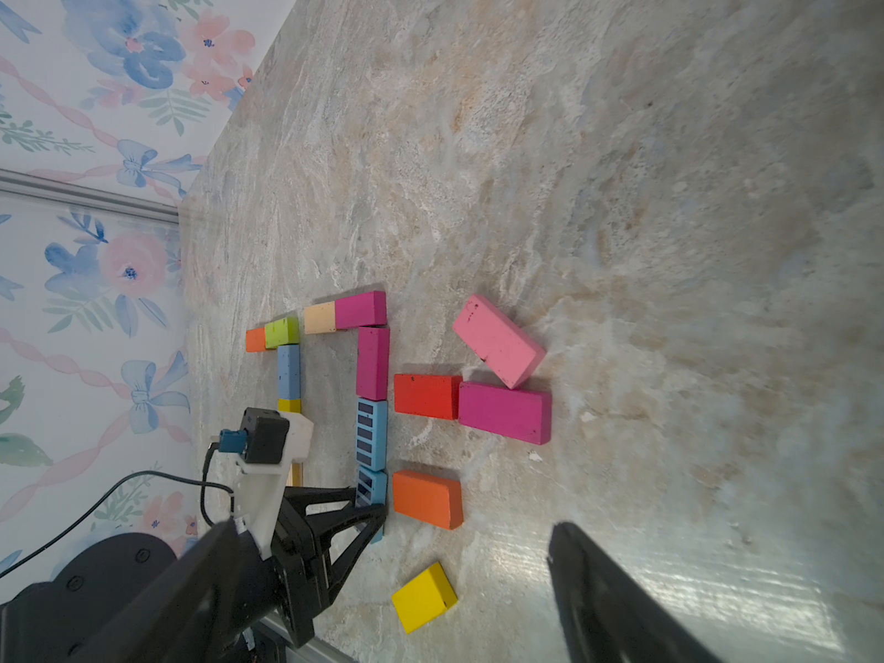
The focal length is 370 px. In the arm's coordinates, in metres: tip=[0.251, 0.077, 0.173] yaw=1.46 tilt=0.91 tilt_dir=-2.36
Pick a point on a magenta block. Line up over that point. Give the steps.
Magenta block: at (514, 412)
Where the gripper would land: (610, 440)
Error right in the image ≈ -0.052 m
Error up in the image ≈ 0.011 m
Image right, in the arm's axes = (cos(yaw), sin(yaw)) = (cos(1.46), sin(1.46)) = (0.111, 0.994)
Image up, in the arm's axes = (-sin(yaw), cos(yaw)) = (-0.994, 0.111)
Move = error right * image right + error up * image up = -0.052 * (0.111, 0.994) + 0.011 * (-0.994, 0.111) = (-0.017, -0.050) m
Goal = tip + move = (0.251, 0.077) + (-0.017, -0.050) = (0.234, 0.027) m
Length of the move = sqrt((-0.017)^2 + (-0.050)^2) = 0.053 m
Lined up before moving (within 0.02 m)? 0.053 >= 0.02, so no
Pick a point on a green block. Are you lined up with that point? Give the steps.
Green block: at (282, 332)
Where the gripper would land: (610, 440)
Error right in the image ≈ -0.357 m
Error up in the image ≈ 0.070 m
Image right, in the arm's axes = (cos(yaw), sin(yaw)) = (cos(1.46), sin(1.46)) = (0.111, 0.994)
Image up, in the arm's axes = (-sin(yaw), cos(yaw)) = (-0.994, 0.111)
Move = error right * image right + error up * image up = -0.357 * (0.111, 0.994) + 0.070 * (-0.994, 0.111) = (-0.109, -0.347) m
Goal = tip + move = (0.251, 0.077) + (-0.109, -0.347) = (0.142, -0.270) m
Length of the move = sqrt((-0.109)^2 + (-0.347)^2) = 0.364 m
Lined up (within 0.02 m)? 0.364 >= 0.02, so no
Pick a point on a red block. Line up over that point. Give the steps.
Red block: at (426, 394)
Where the gripper would land: (610, 440)
Error right in the image ≈ -0.127 m
Error up in the image ≈ 0.016 m
Image right, in the arm's axes = (cos(yaw), sin(yaw)) = (cos(1.46), sin(1.46)) = (0.111, 0.994)
Image up, in the arm's axes = (-sin(yaw), cos(yaw)) = (-0.994, 0.111)
Move = error right * image right + error up * image up = -0.127 * (0.111, 0.994) + 0.016 * (-0.994, 0.111) = (-0.030, -0.124) m
Goal = tip + move = (0.251, 0.077) + (-0.030, -0.124) = (0.221, -0.047) m
Length of the move = sqrt((-0.030)^2 + (-0.124)^2) = 0.128 m
Lined up before moving (within 0.02 m)? 0.128 >= 0.02, so no
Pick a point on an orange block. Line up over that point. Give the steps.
Orange block: at (426, 495)
Where the gripper would land: (610, 440)
Error right in the image ≈ -0.128 m
Error up in the image ≈ -0.058 m
Image right, in the arm's axes = (cos(yaw), sin(yaw)) = (cos(1.46), sin(1.46)) = (0.111, 0.994)
Image up, in the arm's axes = (-sin(yaw), cos(yaw)) = (-0.994, 0.111)
Move = error right * image right + error up * image up = -0.128 * (0.111, 0.994) + (-0.058) * (-0.994, 0.111) = (0.043, -0.134) m
Goal = tip + move = (0.251, 0.077) + (0.043, -0.134) = (0.294, -0.057) m
Length of the move = sqrt(0.043^2 + (-0.134)^2) = 0.141 m
Lined up before moving (within 0.02 m)? 0.141 >= 0.02, so no
